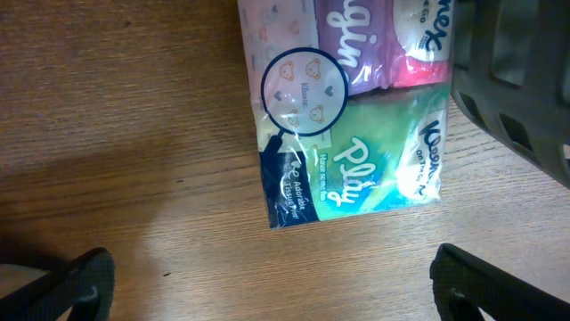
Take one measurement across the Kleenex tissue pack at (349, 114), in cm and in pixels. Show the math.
Real span ≈ 6.5 cm
Edge pixels: (254, 114), (446, 114)
Apparent span = 446 - 254 = 192 px
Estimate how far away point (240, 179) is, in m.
0.167
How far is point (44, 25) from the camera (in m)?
0.125
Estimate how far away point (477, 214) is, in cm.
19.9
